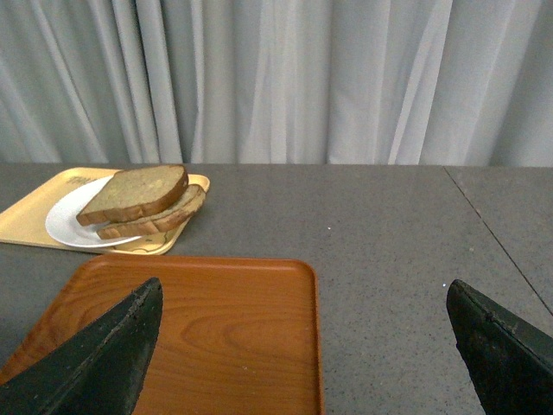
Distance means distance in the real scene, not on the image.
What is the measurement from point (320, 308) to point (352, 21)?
44.0cm

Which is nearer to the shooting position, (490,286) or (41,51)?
(490,286)

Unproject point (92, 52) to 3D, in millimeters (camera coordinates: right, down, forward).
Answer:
(-334, -288, 616)

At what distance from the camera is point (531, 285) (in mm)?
420

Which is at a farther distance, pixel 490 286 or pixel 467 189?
pixel 467 189

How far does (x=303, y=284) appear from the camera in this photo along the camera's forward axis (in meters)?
0.42

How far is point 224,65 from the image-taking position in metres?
0.61

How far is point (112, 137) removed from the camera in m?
0.71

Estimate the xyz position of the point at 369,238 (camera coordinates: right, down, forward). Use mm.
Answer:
(134, 39, 500)

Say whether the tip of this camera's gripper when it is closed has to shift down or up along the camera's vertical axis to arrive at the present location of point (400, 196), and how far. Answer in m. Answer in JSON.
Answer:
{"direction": "up", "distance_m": 0.048}

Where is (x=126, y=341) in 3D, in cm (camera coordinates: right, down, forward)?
(-3.5, 3.0, 7.9)

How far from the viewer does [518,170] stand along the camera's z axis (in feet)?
2.21

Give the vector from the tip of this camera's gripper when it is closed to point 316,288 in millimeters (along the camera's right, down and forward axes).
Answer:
(39, 68, 306)

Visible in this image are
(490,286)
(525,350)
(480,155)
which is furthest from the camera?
(480,155)

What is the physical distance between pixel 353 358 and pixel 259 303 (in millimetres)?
119

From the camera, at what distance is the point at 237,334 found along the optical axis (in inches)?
14.28

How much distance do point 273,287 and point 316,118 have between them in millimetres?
375

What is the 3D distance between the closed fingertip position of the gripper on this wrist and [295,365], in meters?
0.27

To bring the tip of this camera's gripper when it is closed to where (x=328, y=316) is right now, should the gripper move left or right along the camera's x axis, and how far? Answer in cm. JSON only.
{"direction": "right", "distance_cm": 5.0}

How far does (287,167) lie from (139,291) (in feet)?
2.03

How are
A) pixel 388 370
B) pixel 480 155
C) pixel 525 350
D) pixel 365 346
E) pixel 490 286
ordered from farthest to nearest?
1. pixel 480 155
2. pixel 490 286
3. pixel 365 346
4. pixel 388 370
5. pixel 525 350

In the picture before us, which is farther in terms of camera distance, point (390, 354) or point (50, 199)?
point (50, 199)

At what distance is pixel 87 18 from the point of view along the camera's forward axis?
0.58m

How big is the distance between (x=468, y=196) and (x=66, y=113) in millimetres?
783

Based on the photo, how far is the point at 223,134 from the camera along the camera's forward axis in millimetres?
687

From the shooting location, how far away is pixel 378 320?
0.38 meters

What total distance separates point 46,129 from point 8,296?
0.44 m
